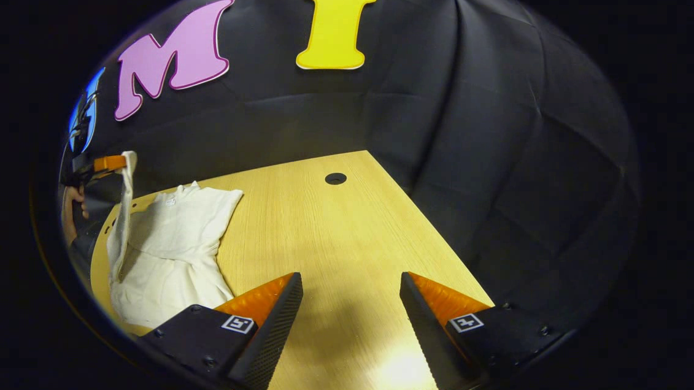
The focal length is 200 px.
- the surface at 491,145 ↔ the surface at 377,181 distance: 38 cm
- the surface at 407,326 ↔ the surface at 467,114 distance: 60 cm
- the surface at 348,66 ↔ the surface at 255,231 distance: 50 cm
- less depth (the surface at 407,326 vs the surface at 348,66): the surface at 407,326
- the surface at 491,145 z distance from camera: 45 cm
